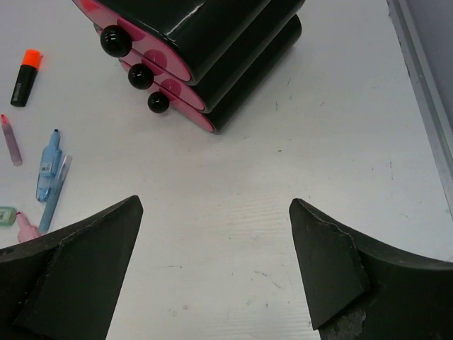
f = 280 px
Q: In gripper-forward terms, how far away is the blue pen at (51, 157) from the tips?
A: about 20.0 cm
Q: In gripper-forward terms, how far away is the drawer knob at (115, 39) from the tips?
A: about 19.0 cm
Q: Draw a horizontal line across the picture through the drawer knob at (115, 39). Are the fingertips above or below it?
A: below
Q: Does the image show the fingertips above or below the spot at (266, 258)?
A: above
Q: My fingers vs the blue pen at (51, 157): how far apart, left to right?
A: left: 26.2 cm
